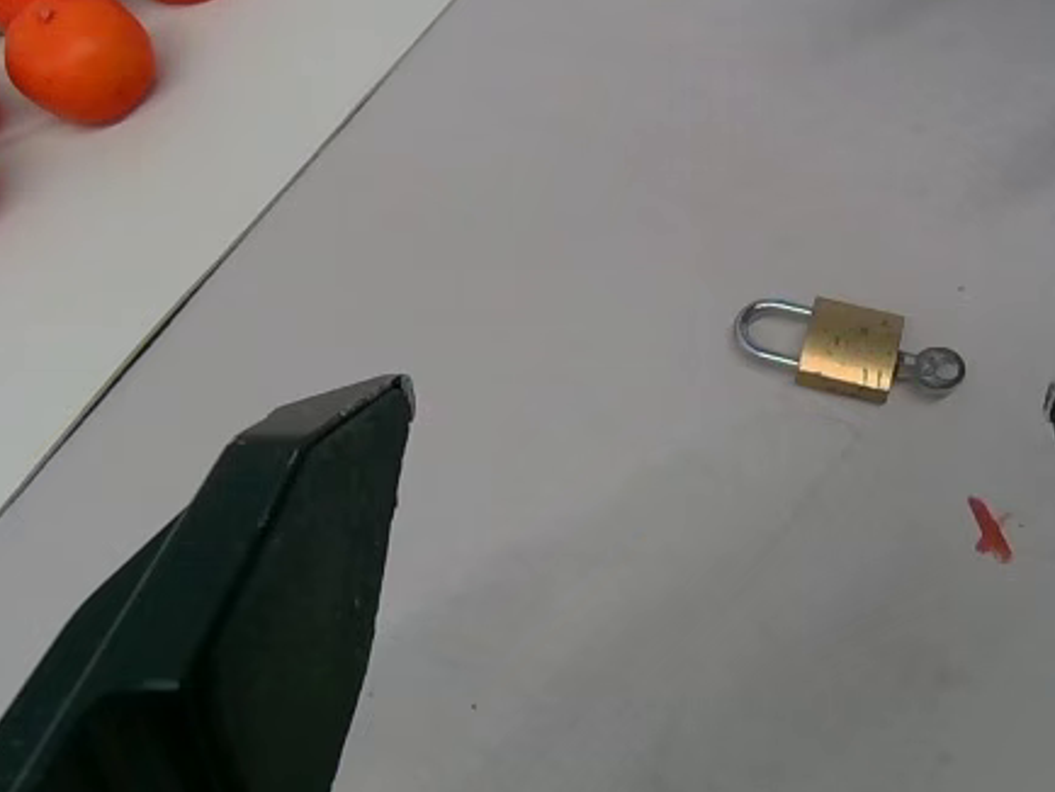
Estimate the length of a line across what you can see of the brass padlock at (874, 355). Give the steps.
Real size ≈ 5.4 cm
Opposite edges: (735, 323), (964, 377)
Apparent size = √((964 - 735)² + (377 - 323)²) = 235 px
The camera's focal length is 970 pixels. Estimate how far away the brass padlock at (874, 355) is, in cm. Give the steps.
Distance from the camera = focal length × real size / apparent size = 970 × 5.4 / 235 = 22.3 cm
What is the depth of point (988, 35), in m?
0.289
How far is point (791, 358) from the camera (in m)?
0.225
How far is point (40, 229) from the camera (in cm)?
27.0
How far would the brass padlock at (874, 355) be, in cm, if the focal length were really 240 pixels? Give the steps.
Distance from the camera = focal length × real size / apparent size = 240 × 5.4 / 235 = 5.5 cm
